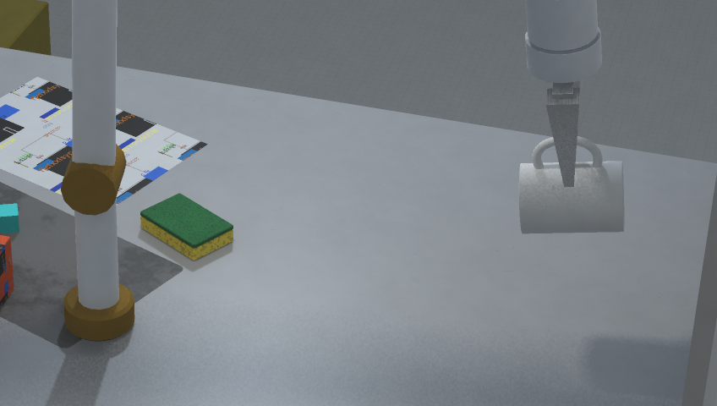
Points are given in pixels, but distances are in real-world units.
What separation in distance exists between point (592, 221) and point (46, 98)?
91.0cm

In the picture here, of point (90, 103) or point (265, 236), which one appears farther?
point (265, 236)

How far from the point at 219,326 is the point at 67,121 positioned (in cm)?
50.6

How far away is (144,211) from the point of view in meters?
2.51

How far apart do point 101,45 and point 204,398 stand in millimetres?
405

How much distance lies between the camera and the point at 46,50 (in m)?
4.50

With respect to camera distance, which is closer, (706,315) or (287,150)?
(706,315)

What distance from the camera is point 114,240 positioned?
7.482 ft

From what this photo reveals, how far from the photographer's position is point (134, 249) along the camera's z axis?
2.48 metres

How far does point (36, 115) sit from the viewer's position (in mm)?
2741

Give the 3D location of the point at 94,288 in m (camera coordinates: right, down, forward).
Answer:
(-0.296, 0.095, 2.298)

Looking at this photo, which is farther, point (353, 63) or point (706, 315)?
point (353, 63)

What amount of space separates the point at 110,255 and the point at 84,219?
0.06m

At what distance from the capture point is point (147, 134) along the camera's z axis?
271.1 centimetres

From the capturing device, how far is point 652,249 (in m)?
2.52

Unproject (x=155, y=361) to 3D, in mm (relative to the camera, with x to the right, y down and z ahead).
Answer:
(-228, 178, 2294)

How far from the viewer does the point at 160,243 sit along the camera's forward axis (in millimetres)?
2494
